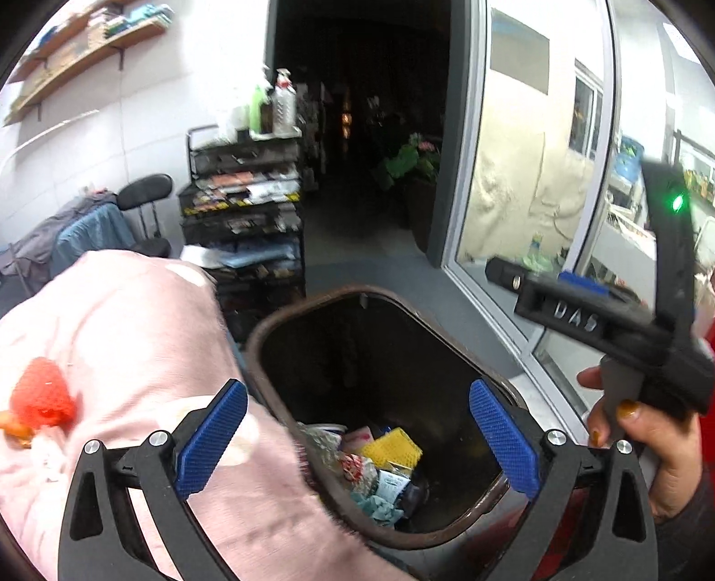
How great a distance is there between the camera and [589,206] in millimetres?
668

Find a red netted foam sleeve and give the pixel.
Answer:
[42, 396]

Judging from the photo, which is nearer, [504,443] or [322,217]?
[504,443]

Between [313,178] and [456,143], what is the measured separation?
216.3cm

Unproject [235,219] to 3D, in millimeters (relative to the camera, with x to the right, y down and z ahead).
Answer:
(-318, -188, 663)

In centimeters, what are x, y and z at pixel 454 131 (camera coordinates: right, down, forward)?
(52.4, -87.5, 128.1)

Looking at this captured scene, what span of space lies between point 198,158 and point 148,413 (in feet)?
2.574

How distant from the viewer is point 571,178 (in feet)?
5.083

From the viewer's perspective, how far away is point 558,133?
1.316 metres

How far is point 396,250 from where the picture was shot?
6.446ft

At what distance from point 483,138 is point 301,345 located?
1492 mm

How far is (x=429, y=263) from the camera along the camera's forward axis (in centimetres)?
181.5

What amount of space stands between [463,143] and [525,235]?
880 mm

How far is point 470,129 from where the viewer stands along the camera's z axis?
4.021ft

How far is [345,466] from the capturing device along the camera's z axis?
0.343 meters

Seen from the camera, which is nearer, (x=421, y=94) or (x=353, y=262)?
(x=353, y=262)

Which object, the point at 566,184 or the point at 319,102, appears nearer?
the point at 566,184

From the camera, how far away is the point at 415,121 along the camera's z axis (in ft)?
8.048
